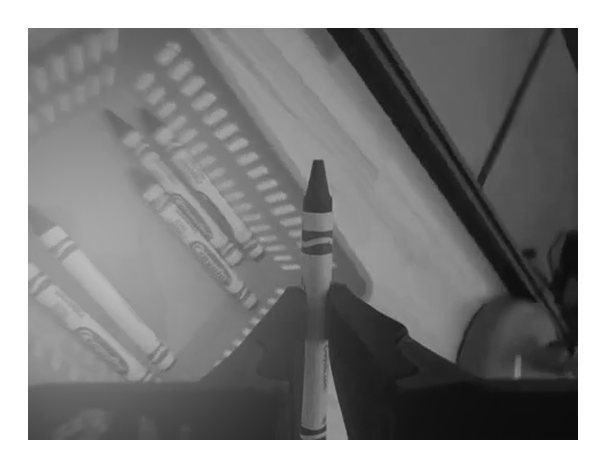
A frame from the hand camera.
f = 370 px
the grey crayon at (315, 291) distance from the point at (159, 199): 0.098 m
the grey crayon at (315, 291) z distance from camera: 0.098 m
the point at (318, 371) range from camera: 0.102 m
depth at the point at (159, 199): 0.163 m
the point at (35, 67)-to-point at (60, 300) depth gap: 0.037 m
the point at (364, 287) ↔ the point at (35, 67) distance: 0.147 m
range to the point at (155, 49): 0.136 m
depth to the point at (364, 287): 0.174 m
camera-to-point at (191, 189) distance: 0.173 m
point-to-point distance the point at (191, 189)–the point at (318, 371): 0.108 m
